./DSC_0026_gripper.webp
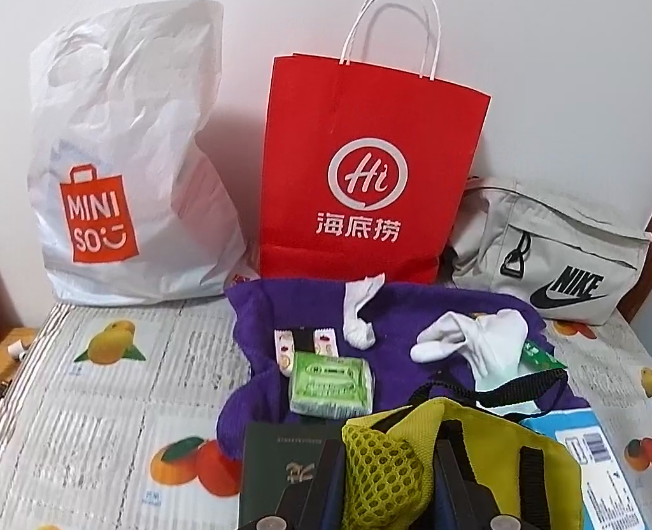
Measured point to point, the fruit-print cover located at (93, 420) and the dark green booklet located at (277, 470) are 20.1 cm apart.
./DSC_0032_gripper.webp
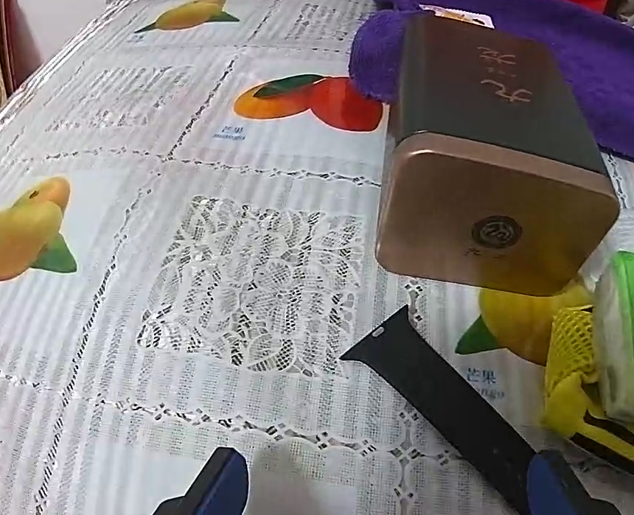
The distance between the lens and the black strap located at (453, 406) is 14.1 cm.
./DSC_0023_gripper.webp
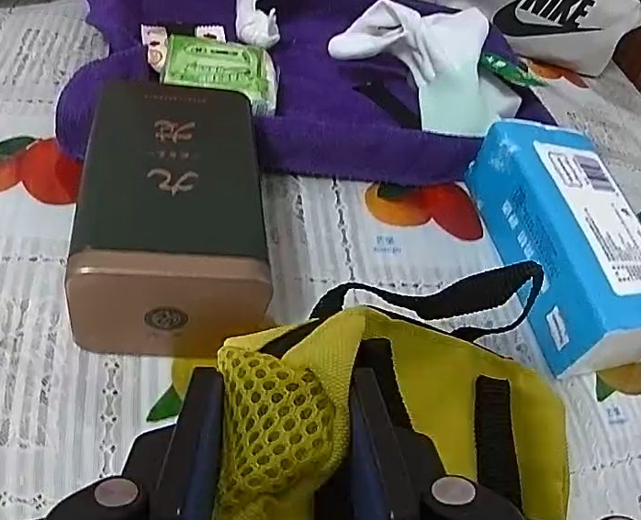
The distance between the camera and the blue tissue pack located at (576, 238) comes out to 28.8 cm.
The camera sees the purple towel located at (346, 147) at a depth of 32.5 cm.
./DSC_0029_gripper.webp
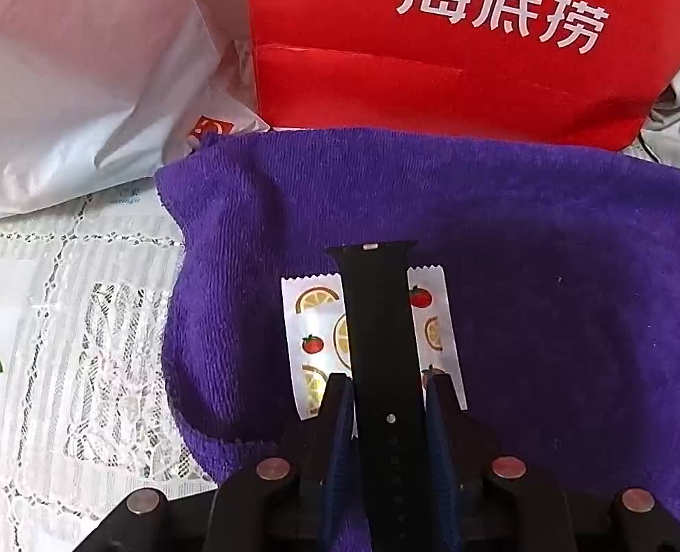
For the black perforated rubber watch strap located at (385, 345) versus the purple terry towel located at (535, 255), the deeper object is the purple terry towel.
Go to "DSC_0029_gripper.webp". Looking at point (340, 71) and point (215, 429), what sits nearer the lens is point (215, 429).
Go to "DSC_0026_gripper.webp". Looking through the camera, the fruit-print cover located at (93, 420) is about 29.6 cm away.
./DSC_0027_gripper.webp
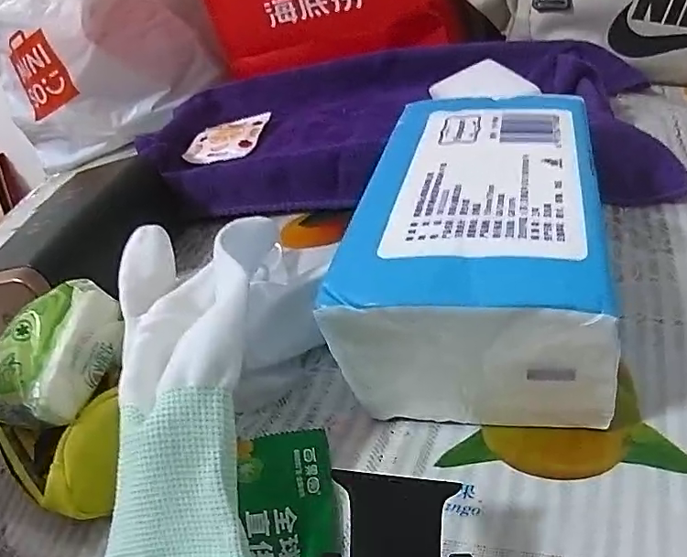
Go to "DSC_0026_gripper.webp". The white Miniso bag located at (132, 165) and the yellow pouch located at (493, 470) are 34.8 cm apart.
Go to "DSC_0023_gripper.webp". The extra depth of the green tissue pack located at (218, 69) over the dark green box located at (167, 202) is 11.2 cm.
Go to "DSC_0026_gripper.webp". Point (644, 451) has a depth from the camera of 31.2 cm.
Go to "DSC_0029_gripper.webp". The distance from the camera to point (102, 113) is 14.9 cm.
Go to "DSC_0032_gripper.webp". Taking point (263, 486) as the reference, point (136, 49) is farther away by 17.3 cm.
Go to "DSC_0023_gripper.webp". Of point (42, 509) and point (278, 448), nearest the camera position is point (278, 448).
